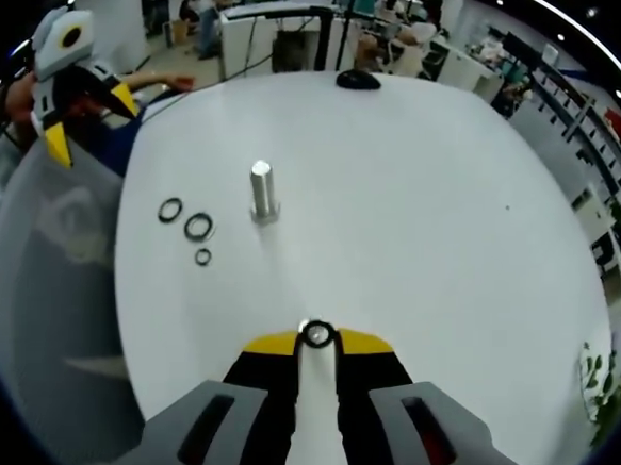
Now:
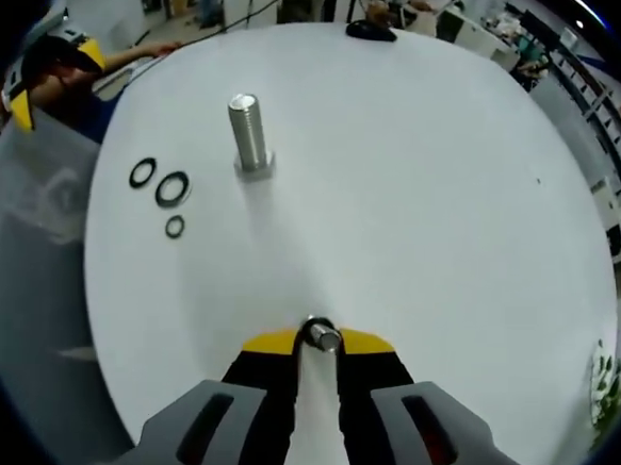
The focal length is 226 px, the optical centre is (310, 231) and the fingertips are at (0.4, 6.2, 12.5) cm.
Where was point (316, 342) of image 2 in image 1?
[315, 343]
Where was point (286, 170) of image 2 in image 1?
[289, 208]
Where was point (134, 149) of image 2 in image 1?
[159, 188]
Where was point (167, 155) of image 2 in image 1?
[191, 197]
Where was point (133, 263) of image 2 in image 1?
[166, 284]
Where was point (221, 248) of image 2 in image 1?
[241, 274]
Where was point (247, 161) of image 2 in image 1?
[261, 209]
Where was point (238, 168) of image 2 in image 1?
[252, 213]
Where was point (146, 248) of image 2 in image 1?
[177, 273]
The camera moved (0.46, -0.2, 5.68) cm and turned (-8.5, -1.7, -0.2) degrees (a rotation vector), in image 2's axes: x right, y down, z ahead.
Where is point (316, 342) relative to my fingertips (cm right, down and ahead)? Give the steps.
Match in image 1: (315, 343)
Lens distortion: small
Without the rotation = (315, 343) rotated by (8.5, 1.7, 0.2) degrees = (321, 304)
Shift in y = 304 − 342 = -38 px
Pixels from centre = 304 − 231 = 73 px
Depth = (focal length × move down − pixels from centre × move ahead) / shift = (226 × (-0.2) − 73 × 5.68) / (-38) = (-45.2 − 414.64) / (-38) = -459.84 / (-38) = 12.1 cm
Right of the camera ≈ 0.3 cm
Down from the camera ≈ 6.5 cm
Offset = (right, down, depth) − fingertips = (0.3, 6.5, 12.1) − (0.4, 6.2, 12.5) = (-0.1, 0.3, -0.4) cm
Between the fingers? yes
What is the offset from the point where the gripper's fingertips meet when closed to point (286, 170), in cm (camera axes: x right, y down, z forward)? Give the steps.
Match in image 1: (289, 208)
Lens distortion: too large to triangulate
Depth ≈ 17.4 cm
Right of the camera = (x − centre x) × depth / focal length = (286 − 310) × 17.4 / 226 = -1.8 cm
Down from the camera = (y − centre y) × depth / focal length = (170 − 231) × 17.4 / 226 = -4.7 cm
Offset = (right, down, depth) − fingertips = (-1.8, -4.7, 17.4) − (0.4, 6.2, 12.5) = (-2.2, -10.9, 4.9) cm
Between the fingers? no
